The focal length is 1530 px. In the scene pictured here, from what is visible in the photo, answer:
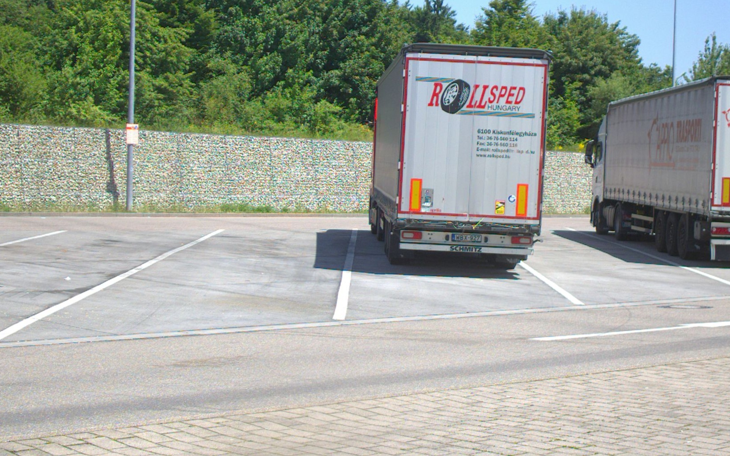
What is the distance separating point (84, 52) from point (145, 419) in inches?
1700

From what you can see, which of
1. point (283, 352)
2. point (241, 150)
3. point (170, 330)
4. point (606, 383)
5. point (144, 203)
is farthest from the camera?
point (241, 150)

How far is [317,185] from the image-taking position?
54.2 meters

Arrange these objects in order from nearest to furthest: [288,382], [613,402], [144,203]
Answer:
1. [613,402]
2. [288,382]
3. [144,203]

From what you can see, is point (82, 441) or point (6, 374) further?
point (6, 374)

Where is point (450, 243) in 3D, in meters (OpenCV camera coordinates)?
(1.64, 0.30, 29.39)

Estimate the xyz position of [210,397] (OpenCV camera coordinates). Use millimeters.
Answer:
(-1129, 1233, 11206)

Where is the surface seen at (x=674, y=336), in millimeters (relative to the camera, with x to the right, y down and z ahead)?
(3436, 1198, 16989)

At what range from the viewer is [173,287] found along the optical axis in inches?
889

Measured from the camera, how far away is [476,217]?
26827 mm

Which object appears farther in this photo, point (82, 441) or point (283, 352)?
point (283, 352)

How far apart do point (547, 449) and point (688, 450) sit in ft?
2.72

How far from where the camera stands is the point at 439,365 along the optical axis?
13.7 m

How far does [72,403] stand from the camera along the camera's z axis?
1088 cm

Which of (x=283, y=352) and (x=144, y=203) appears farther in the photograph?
(x=144, y=203)

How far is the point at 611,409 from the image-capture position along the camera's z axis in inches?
402

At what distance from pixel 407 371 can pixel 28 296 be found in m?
8.66

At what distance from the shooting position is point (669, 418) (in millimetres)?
9802

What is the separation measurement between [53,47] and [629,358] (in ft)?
133

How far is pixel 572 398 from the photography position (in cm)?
1058

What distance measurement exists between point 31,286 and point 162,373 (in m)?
9.19

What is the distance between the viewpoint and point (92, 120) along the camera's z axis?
50079mm

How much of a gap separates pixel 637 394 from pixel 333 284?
1353 centimetres
